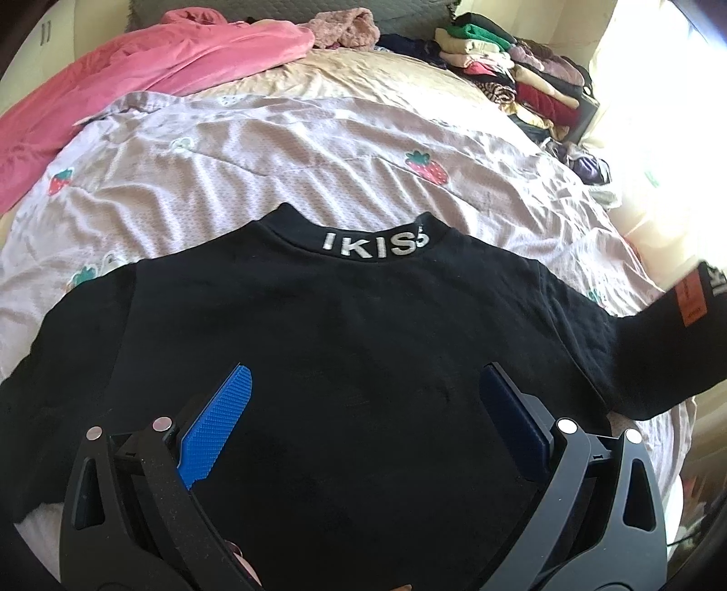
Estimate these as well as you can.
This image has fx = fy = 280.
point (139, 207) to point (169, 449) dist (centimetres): 24.1
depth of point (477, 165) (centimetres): 33.0
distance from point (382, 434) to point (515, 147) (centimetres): 57.5
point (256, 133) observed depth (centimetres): 27.7
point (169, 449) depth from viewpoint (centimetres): 5.5
